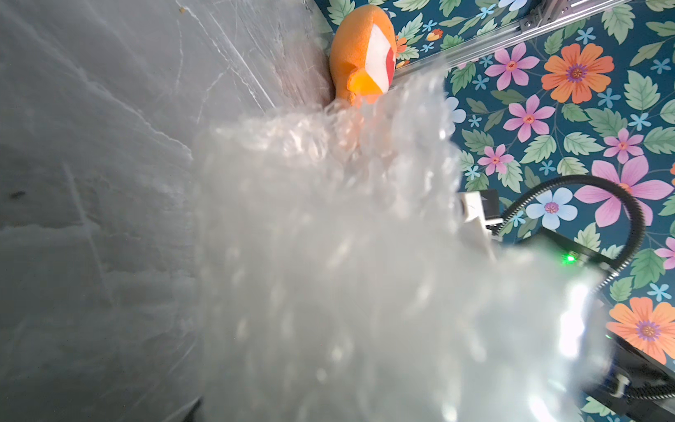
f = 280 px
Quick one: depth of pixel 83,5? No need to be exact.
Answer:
It's 4 inches away.
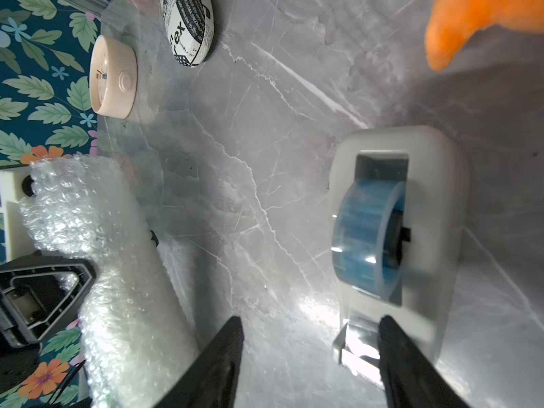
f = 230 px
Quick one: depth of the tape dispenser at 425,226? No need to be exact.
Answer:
It's 3 inches away.
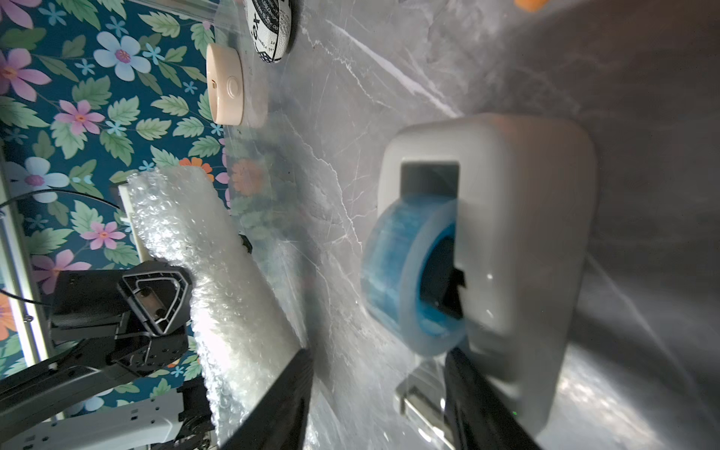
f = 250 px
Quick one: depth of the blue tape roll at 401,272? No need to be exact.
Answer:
It's 3 inches away.
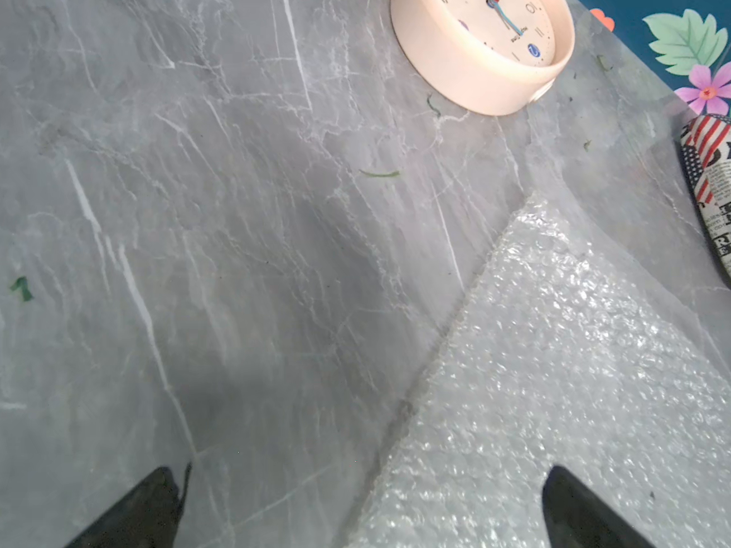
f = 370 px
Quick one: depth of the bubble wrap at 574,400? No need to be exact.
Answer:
It's 8 inches away.
